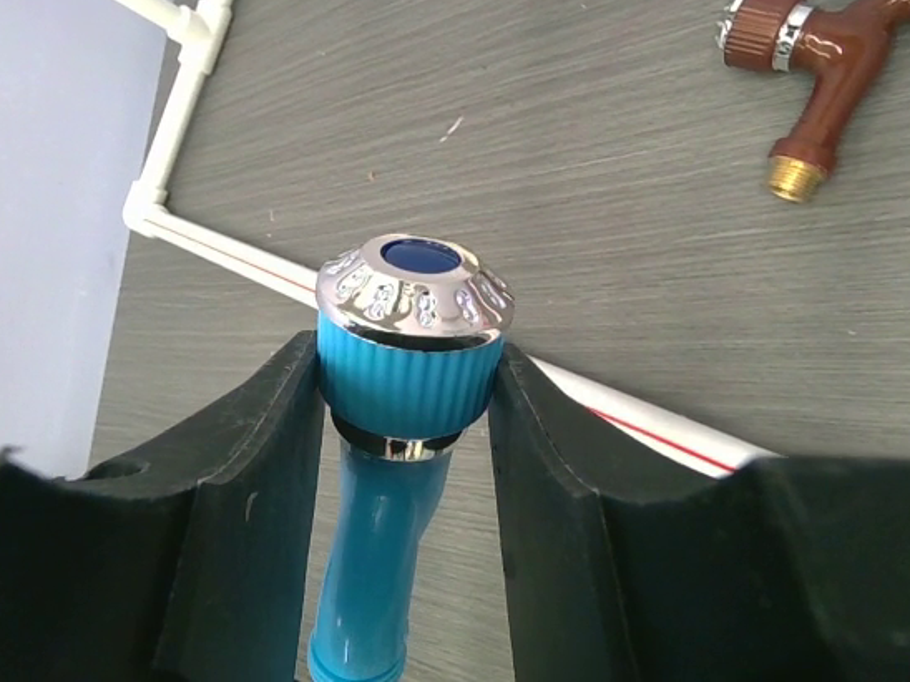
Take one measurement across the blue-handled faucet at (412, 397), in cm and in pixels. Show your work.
Real size ≈ 8.1 cm
Endpoints: (407, 631), (416, 238)
Apparent size = √((416 − 407)² + (631 − 238)²) = 393 px
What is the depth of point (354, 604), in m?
0.126
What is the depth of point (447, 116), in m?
0.448
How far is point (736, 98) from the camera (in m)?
0.327
